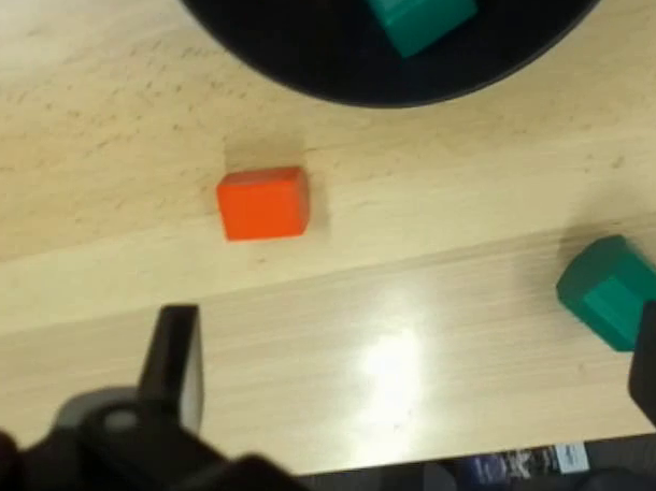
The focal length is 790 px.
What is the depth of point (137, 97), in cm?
36.2
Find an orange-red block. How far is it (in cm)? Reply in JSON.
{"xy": [262, 196], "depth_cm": 35.3}
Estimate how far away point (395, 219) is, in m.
0.371
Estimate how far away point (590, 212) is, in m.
0.355
